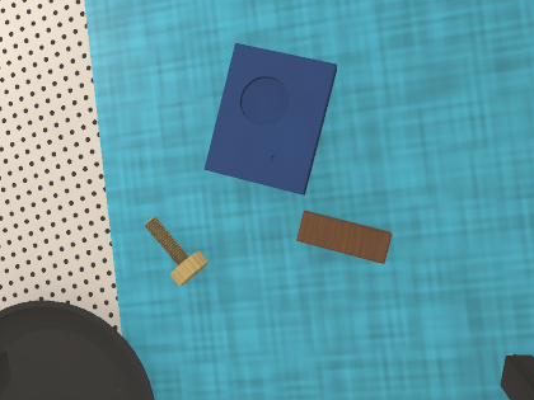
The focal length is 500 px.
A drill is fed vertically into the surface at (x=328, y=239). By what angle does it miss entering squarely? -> 0°
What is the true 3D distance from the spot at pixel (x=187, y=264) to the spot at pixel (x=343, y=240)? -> 9.7 centimetres
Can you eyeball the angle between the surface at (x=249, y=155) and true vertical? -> 90°
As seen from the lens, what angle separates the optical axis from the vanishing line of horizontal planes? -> 81°
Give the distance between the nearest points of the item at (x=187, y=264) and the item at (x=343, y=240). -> 5.9 centimetres
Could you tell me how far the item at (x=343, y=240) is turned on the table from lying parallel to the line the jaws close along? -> 13°
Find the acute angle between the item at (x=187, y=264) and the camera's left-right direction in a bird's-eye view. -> 49°
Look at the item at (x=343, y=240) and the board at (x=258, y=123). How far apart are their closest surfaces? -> 1.0 centimetres
